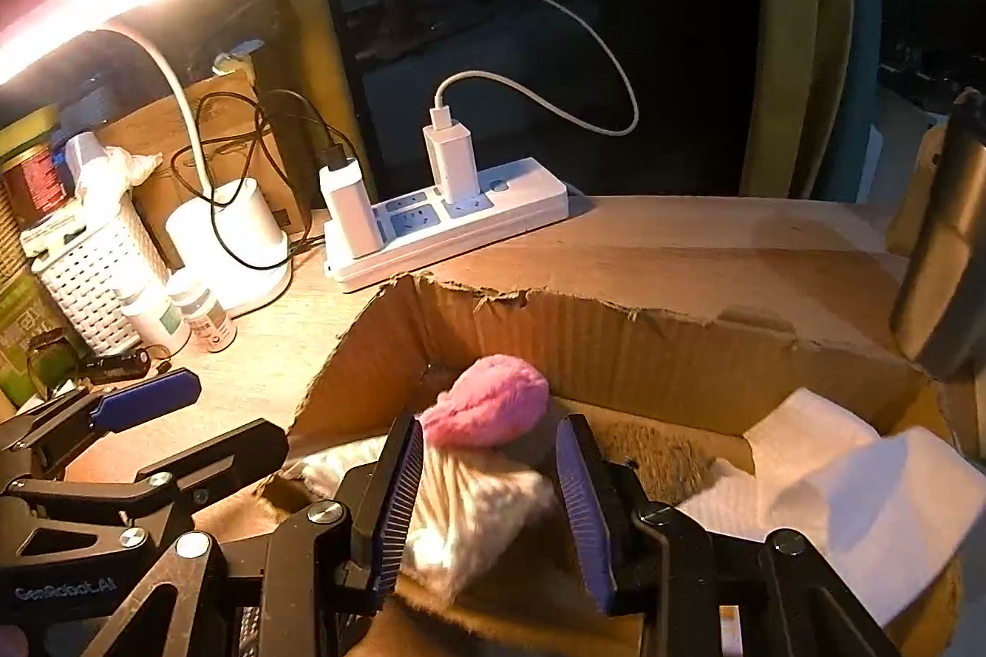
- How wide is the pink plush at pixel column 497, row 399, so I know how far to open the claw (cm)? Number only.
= 4.3
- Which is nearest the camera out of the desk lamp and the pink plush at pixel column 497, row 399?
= pink plush
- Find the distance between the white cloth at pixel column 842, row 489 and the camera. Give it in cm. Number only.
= 10.7
